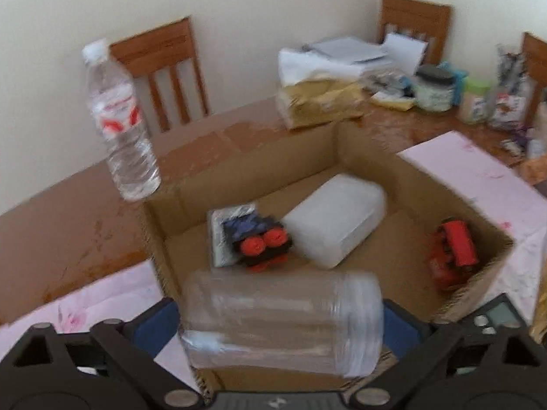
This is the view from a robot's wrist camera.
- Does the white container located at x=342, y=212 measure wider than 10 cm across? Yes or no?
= no
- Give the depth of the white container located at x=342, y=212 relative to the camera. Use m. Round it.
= 0.28
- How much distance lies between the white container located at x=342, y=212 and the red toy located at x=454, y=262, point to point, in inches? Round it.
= 4
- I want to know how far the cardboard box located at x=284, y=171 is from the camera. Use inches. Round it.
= 15
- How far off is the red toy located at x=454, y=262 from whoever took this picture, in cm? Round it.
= 24
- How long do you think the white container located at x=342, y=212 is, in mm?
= 95
